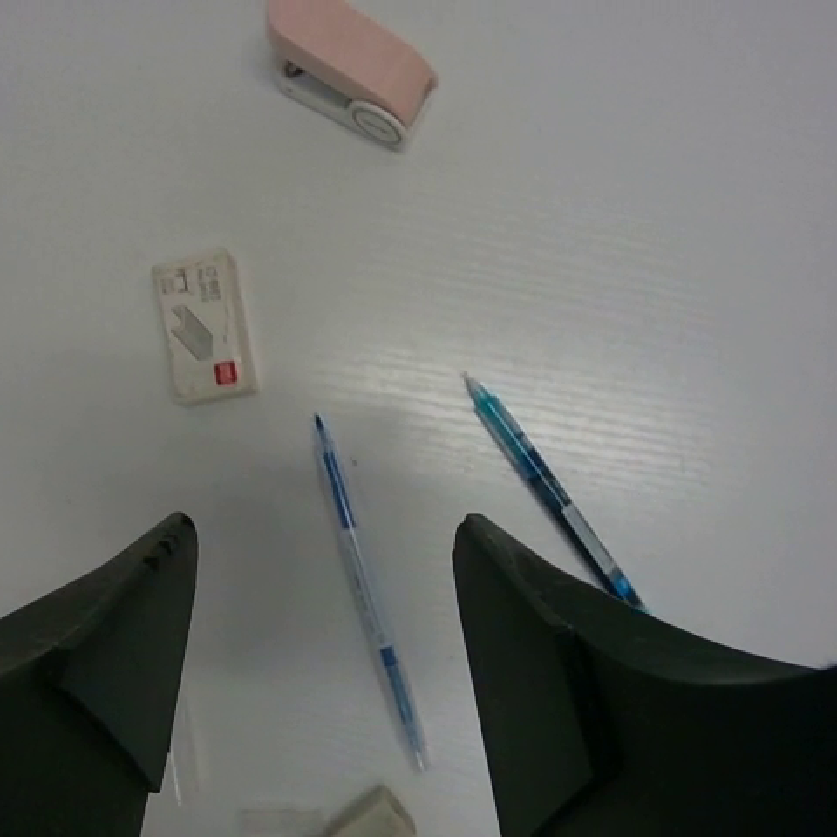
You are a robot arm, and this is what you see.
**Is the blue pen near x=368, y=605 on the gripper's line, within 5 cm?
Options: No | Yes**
No

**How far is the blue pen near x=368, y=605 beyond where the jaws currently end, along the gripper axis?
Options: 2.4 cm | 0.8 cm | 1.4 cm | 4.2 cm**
4.2 cm

